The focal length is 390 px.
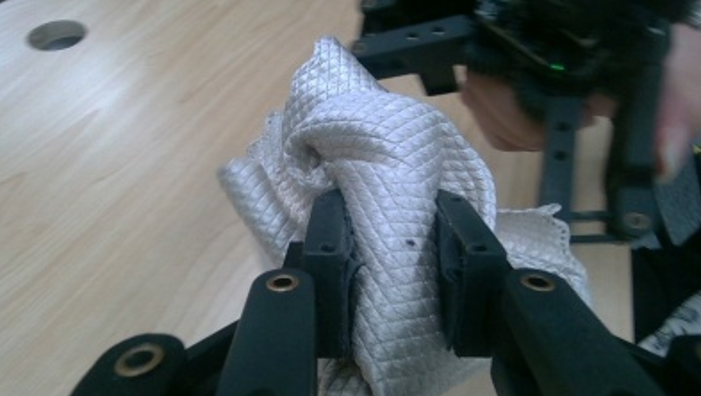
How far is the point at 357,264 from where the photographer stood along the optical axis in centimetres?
8.5

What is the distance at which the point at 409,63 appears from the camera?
0.530 feet

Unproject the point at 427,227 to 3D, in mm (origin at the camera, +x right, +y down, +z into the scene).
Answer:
(18, 7, 91)

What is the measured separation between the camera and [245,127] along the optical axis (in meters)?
0.31

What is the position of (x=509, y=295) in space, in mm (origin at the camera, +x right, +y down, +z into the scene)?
(28, 17, 67)

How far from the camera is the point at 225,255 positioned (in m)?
0.24

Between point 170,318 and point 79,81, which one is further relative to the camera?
point 79,81

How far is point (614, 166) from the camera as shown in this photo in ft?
0.42

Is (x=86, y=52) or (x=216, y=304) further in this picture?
(x=86, y=52)

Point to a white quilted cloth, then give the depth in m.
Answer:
(380,156), 0.094 m

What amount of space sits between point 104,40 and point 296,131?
1.172ft

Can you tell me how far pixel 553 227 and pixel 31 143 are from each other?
0.35 metres

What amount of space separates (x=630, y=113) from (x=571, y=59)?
0.084ft

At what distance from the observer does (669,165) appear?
0.13 m

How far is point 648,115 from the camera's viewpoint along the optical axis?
12.4 cm

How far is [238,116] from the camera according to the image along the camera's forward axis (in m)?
0.32

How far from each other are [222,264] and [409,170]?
0.18 meters

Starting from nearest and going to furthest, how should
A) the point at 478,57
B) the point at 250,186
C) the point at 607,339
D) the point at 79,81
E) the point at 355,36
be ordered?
the point at 607,339 < the point at 250,186 < the point at 478,57 < the point at 79,81 < the point at 355,36
